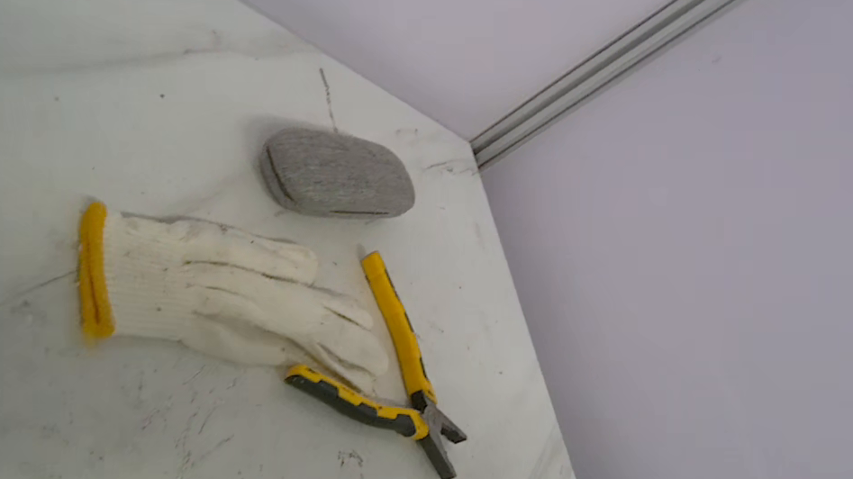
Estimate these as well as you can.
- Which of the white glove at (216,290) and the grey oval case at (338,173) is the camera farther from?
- That's the grey oval case.
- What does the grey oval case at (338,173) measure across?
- About 2.5 in, judging by the image.
